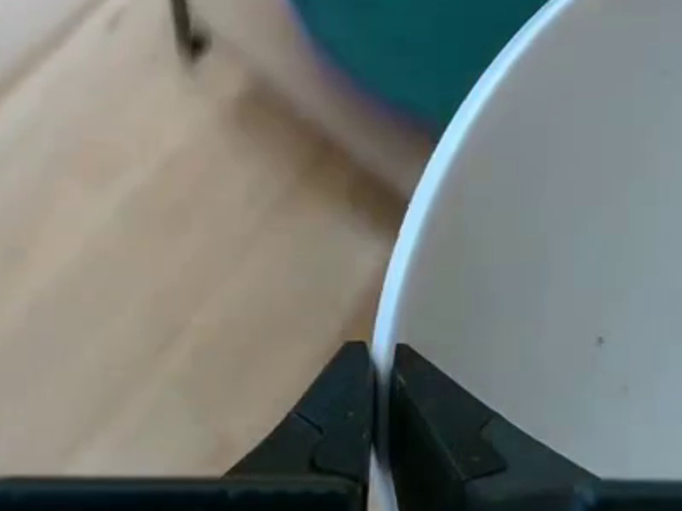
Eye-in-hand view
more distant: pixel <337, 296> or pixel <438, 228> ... pixel <337, 296>
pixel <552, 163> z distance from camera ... 12.4 centimetres
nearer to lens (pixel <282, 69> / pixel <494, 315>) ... pixel <494, 315>
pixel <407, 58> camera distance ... 27.9 centimetres
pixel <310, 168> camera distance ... 33.3 centimetres
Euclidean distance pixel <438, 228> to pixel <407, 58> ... 19.1 centimetres
